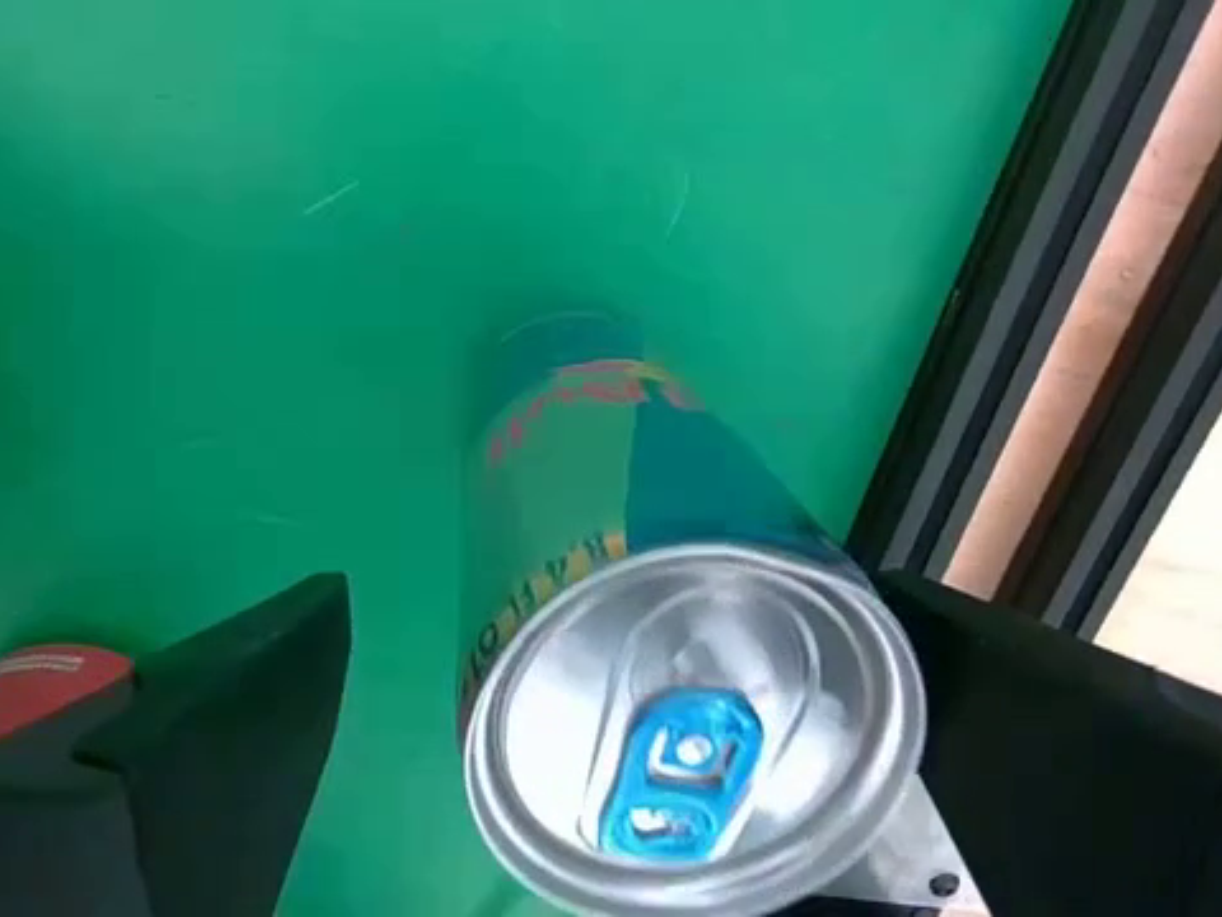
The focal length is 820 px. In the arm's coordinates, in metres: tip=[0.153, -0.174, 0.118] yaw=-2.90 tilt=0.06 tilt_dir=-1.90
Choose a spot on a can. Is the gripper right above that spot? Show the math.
Can: pixel (688, 724)
Going straight down, the gripper lands at: (604, 602)
Offset right in the picture ≈ 0.008 m
Offset up in the picture ≈ -0.006 m
Picture right, in the arm's axes = (cos(yaw), sin(yaw)) = (cos(-2.90), sin(-2.90)) = (-0.971, -0.239)
Picture up, in the arm's axes = (-sin(yaw), cos(yaw)) = (0.239, -0.971)
Move = offset right * picture right + offset up * picture up = 0.008 * (-0.971, -0.239) + (-0.006) * (0.239, -0.971) = (-0.009, 0.004) m
New position = tip + move = (0.153, -0.174) + (-0.009, 0.004) = (0.144, -0.170) m
Length of the move = sqrt((-0.009)^2 + 0.004^2) = 0.010 m
Lined up (within 0.02 m)? 0.010 < 0.02, so yes
